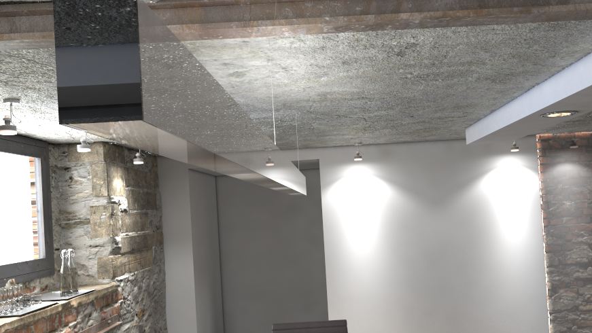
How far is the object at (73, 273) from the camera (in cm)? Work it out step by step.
Edges: (70, 248), (75, 293)
Physical size ≈ 30.1 cm
Apparent size = √((75 − 70)² + (293 − 248)²) = 45 px
Focal length ≈ 600 px
Distance = focal length × physical size ÷ apparent size = 600 × 30.1 ÷ 45 = 401.3 cm
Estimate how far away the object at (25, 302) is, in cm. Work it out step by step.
Edges: (12, 311), (41, 302)
Physical size ≈ 17.7 cm
Apparent size = √((41 − 12)² + (311 − 302)²) = 30 px
Distance = focal length × physical size ÷ apparent size = 600 × 17.7 ÷ 30 = 354.0 cm
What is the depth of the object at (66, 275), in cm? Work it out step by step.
Edges: (65, 249), (65, 296)
Physical size ≈ 30.4 cm
Apparent size = 296 − 249 = 47 px
Distance = focal length × physical size ÷ apparent size = 600 × 30.4 ÷ 47 = 388.1 cm
